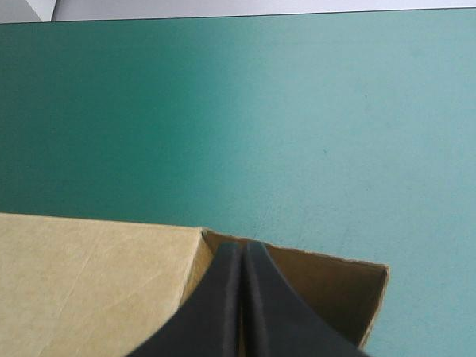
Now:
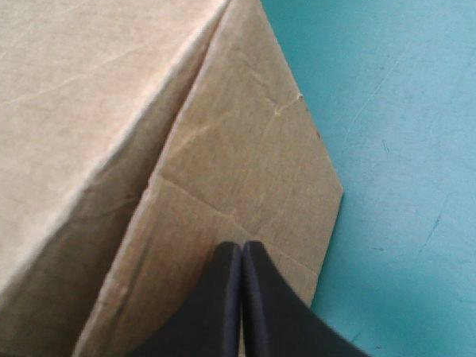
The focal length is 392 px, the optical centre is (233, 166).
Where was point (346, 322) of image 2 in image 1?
out of view
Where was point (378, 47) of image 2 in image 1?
[246, 207]
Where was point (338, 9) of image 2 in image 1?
[217, 183]
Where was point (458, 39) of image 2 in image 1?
[291, 201]
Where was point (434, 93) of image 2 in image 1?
[283, 236]
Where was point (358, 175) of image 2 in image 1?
hidden
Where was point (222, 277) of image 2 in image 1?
on the gripper
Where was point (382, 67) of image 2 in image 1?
[251, 221]
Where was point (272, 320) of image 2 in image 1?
on the gripper
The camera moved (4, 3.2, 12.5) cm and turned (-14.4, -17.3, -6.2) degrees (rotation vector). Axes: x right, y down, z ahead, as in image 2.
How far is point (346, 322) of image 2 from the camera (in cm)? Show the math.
Same point in image 1: out of view, so can't triangulate
Estimated depth ≈ 24.3 cm
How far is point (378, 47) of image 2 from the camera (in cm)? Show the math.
Same point in image 1: (246, 207)
Lens distortion: small
With the camera's turn undone = (246, 207) rotated by (14.4, 17.3, 6.2) degrees = (371, 115)
Disparity in y = 115 − 47 = 68 px
Pixels from centre = 115 − 166 = -51 px
Depth = (focal length × move down − pixels from centre × move ahead) ÷ disparity = (392 × 3.2 − (-51) × 12.5) ÷ 68 = (1254.4 − (-637.5)) ÷ 68 = 1891.9 ÷ 68 = 27.8 cm
